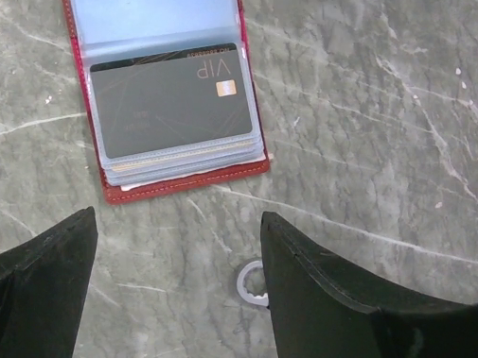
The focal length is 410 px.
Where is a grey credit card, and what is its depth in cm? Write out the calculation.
Location: (171, 102)
Endpoints: (98, 112), (244, 86)
Size in pixels = √((244 − 98)² + (112 − 86)²) = 148 px
Real size ≈ 8.5 cm
Depth = focal length × real size / size in pixels = 410 × 8.5 / 148 = 23.5 cm
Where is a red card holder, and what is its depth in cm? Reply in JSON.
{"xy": [118, 196], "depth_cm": 24.8}
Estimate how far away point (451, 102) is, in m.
0.28
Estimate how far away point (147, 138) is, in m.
0.23
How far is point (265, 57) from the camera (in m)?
0.26
